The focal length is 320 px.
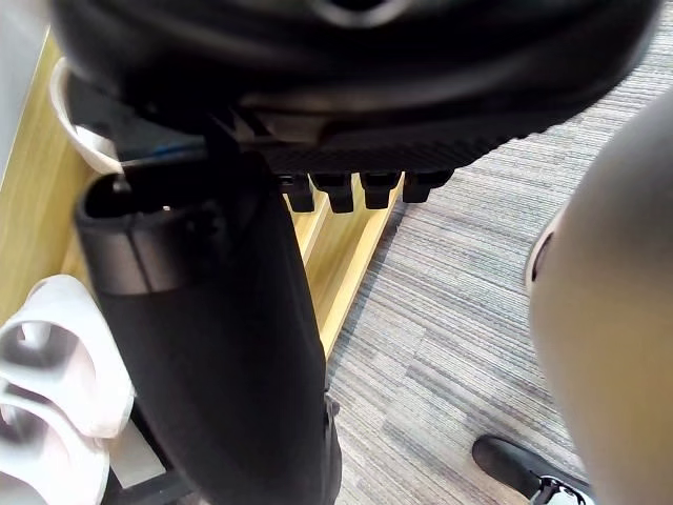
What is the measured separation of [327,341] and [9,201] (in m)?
0.473

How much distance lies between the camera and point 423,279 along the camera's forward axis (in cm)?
60.5

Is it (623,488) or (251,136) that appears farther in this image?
(623,488)

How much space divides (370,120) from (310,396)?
0.177 ft

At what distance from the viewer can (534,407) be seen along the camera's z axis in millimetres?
491

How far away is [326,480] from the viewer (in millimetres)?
79

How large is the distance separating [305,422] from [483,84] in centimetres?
6.7

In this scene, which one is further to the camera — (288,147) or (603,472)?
(603,472)

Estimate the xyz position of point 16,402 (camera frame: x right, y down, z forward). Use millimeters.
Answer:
(-307, 136, 285)

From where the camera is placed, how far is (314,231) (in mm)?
424

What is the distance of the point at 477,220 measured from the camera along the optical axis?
0.571 m

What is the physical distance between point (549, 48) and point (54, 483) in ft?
1.274

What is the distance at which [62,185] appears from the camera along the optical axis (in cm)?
35.6

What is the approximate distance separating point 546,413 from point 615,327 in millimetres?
478

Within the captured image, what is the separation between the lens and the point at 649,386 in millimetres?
103

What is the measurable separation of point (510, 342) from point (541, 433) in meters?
0.138

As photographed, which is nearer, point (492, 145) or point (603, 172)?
point (492, 145)

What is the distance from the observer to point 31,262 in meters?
0.359

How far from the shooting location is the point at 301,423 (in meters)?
0.063

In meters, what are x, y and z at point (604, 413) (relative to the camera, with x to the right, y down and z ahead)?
(0.099, 0.060, 0.119)

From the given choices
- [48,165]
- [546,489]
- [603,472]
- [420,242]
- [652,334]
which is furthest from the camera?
[420,242]

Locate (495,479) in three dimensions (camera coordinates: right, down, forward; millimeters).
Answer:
(238, 353, 498)

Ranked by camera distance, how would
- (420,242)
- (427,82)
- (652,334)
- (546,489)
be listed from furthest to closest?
(420,242) → (546,489) → (652,334) → (427,82)
